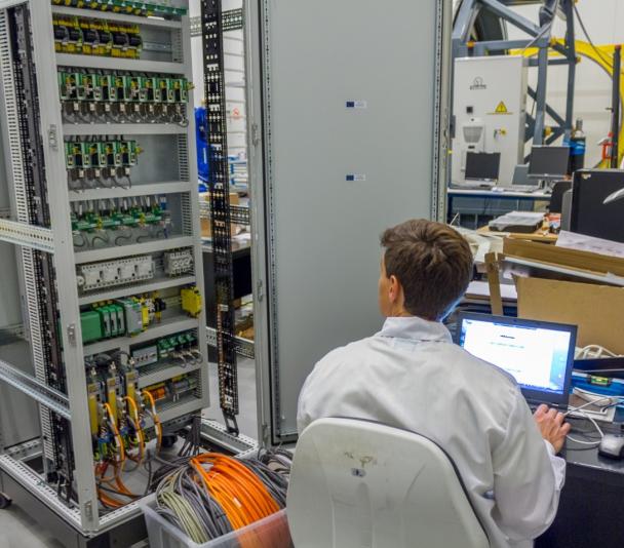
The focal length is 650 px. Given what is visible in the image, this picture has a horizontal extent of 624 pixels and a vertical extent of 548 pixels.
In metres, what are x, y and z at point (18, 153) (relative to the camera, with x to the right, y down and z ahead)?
(-1.09, -0.45, 2.41)

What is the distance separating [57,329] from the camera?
8.07 feet

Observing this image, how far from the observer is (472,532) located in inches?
47.8

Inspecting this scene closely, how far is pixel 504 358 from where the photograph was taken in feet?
6.77

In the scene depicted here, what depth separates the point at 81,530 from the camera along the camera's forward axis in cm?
236

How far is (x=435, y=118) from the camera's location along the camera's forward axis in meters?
3.02

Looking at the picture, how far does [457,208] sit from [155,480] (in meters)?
4.96

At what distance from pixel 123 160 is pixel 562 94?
7.53 meters

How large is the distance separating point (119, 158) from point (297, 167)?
765 mm

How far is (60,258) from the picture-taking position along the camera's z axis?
2.15 metres

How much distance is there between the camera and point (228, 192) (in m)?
2.86

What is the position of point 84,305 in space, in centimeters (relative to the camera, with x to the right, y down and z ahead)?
(-91, 13, 260)

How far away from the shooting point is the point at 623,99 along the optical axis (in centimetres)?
798

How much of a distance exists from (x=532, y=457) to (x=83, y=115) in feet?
6.71

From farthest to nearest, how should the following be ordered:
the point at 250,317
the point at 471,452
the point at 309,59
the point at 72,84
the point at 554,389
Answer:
the point at 250,317, the point at 309,59, the point at 72,84, the point at 554,389, the point at 471,452

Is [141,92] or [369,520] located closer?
[369,520]

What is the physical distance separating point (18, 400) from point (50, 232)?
3.84ft

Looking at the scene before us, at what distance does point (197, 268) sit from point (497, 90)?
5164mm

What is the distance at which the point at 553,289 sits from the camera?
2.29 m

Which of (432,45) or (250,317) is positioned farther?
(250,317)

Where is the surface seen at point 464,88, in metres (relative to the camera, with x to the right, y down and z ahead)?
(1.68, -2.04, 7.13)

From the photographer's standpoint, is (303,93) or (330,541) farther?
(303,93)

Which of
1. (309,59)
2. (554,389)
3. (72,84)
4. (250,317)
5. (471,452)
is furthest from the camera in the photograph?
(250,317)
